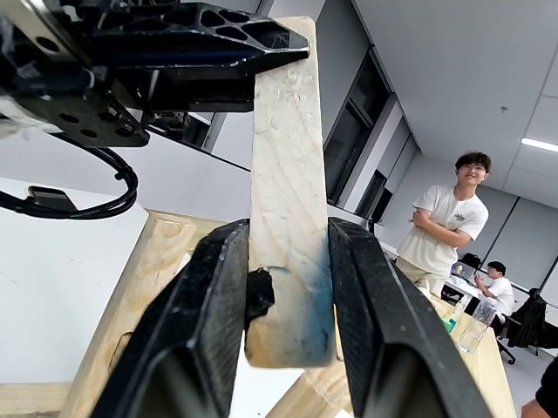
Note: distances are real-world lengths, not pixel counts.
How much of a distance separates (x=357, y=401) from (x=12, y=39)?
0.180 meters

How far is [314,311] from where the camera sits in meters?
0.083

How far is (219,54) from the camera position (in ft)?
0.365

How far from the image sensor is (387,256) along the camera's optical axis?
67 mm

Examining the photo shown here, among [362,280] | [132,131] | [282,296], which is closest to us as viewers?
[362,280]

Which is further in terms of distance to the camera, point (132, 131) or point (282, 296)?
point (132, 131)

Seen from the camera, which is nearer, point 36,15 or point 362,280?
point 362,280

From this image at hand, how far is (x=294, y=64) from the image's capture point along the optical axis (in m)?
0.112

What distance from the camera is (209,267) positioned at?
65 millimetres

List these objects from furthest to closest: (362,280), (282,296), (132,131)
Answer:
(132,131) → (282,296) → (362,280)

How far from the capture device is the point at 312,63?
4.47 inches

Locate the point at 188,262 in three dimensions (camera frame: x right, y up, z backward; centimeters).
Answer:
(-2.4, -1.1, -6.7)

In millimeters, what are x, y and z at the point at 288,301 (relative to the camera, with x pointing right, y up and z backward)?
(1, -27, -84)

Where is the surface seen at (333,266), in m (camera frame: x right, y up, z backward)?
(0.016, -0.016, -0.084)

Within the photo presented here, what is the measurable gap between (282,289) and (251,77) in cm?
9.3

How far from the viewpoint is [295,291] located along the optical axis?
0.085 metres

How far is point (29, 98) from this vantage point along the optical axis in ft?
0.373

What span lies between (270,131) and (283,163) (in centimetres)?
1.4

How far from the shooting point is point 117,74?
116mm

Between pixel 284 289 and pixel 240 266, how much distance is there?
0.017 m

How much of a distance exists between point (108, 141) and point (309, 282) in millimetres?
132

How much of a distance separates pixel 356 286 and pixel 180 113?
13.8cm
